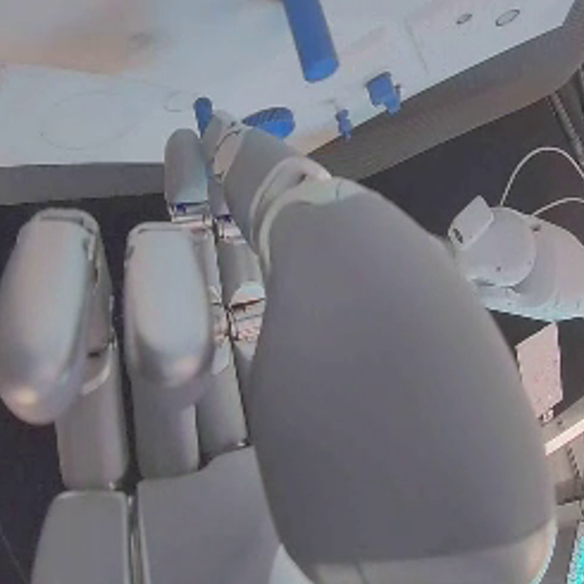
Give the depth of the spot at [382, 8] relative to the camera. Roughly 0.161 m.
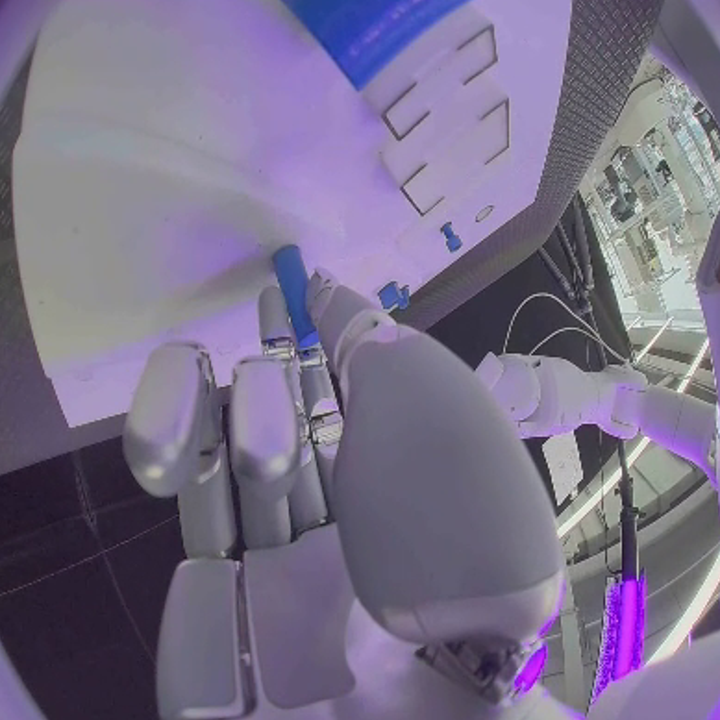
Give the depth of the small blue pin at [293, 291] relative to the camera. Roughly 0.126 m.
